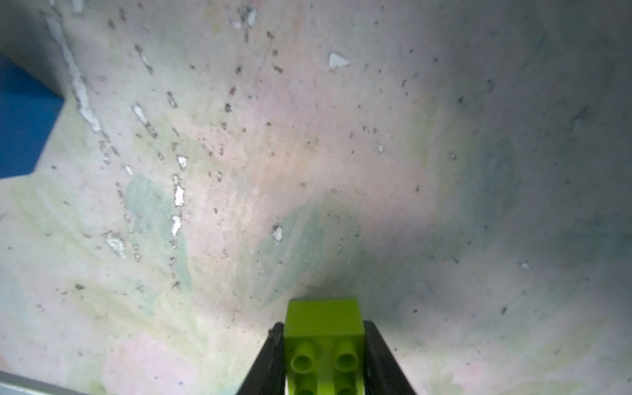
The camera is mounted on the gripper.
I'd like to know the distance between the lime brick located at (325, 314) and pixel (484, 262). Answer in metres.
~0.072m.
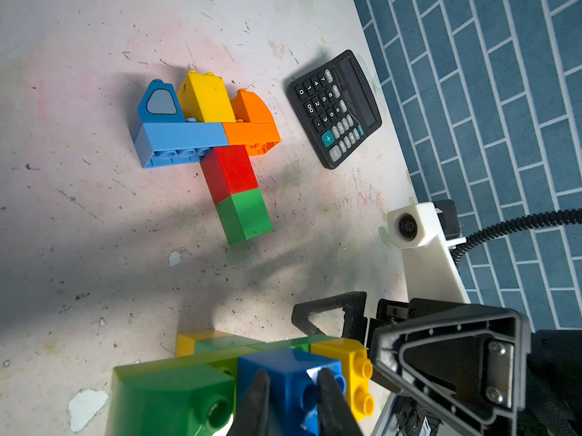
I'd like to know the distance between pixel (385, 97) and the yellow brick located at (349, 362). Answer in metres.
~0.633m.
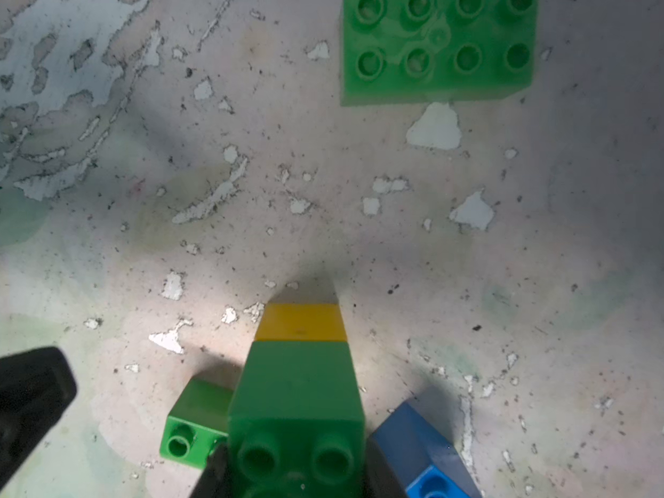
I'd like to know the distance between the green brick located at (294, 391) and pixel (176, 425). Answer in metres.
~0.074m.
